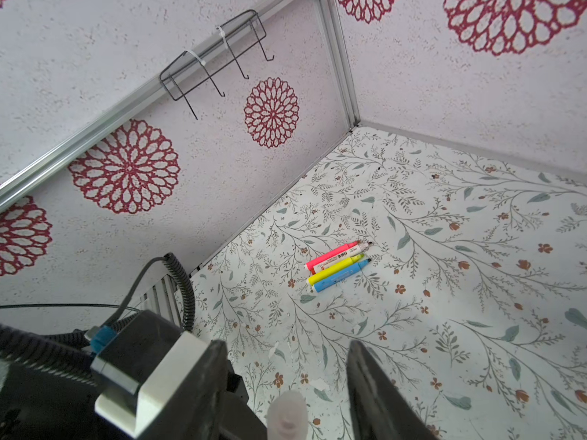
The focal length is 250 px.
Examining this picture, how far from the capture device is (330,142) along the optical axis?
2.698ft

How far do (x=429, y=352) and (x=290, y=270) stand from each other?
0.913ft

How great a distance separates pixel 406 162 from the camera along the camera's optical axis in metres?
0.592

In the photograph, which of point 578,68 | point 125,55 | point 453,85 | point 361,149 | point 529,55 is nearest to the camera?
point 578,68

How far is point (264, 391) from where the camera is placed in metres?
0.413

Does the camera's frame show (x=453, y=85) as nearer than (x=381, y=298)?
No

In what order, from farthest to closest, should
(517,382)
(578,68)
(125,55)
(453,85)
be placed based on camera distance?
(453,85)
(125,55)
(578,68)
(517,382)

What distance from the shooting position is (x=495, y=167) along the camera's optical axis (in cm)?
49.1

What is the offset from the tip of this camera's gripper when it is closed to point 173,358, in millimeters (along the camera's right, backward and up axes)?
(-51, -15, -10)

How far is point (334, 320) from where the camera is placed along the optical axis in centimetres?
43.8

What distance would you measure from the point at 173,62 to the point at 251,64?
18.2 cm

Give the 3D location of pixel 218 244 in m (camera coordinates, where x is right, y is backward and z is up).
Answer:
(-0.231, -0.750, -0.070)

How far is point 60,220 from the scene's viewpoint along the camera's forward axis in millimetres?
506

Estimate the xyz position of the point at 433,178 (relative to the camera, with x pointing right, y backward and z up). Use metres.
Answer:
(0.300, -0.536, 0.085)

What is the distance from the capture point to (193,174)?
61.8 cm

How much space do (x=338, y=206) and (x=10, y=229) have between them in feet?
2.224

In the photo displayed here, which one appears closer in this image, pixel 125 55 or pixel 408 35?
pixel 125 55

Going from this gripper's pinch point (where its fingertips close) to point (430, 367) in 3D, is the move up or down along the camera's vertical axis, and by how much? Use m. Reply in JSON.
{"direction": "down", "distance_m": 0.142}

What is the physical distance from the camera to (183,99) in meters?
0.534

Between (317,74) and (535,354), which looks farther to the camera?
(317,74)

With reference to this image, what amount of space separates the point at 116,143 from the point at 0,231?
10.33 inches

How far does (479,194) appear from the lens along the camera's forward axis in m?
0.472

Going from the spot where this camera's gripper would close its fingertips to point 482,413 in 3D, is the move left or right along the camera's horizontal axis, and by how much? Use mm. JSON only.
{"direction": "right", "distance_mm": 229}

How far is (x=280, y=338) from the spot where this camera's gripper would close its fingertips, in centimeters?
39.4

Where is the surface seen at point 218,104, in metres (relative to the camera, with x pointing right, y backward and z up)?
(-0.180, -0.579, 0.260)

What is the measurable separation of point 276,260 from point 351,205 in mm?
213

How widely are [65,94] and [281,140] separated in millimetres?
474
